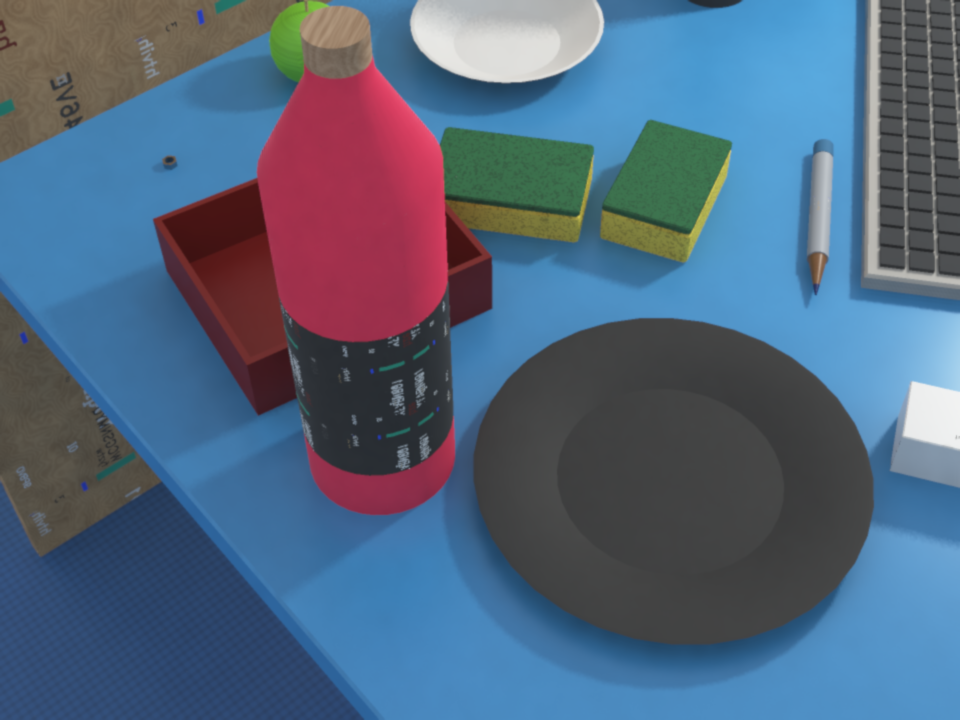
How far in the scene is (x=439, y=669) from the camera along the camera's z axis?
73.4 cm

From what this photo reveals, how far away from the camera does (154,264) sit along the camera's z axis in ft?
3.050

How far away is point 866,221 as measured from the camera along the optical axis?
0.930m

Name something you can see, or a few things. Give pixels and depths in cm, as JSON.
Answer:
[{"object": "marker", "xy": [820, 210], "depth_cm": 93.6}]

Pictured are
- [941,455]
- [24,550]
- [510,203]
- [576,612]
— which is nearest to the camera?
[576,612]

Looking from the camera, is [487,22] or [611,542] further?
[487,22]

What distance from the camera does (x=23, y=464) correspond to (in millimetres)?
1514

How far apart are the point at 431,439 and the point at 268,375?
12.2cm

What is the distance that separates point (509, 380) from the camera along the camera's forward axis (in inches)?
33.13

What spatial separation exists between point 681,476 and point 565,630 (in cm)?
12.3

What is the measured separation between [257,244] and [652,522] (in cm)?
33.9

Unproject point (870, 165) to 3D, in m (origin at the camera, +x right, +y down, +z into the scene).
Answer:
(0.275, -0.137, 0.964)

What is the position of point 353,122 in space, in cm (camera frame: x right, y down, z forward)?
(-5.6, -10.4, 60.1)

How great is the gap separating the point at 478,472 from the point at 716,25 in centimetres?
48.3

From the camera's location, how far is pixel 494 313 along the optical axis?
0.898 meters

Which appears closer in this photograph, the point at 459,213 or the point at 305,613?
the point at 305,613

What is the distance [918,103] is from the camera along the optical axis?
100.4 cm

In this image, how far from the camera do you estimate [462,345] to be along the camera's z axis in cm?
88.0
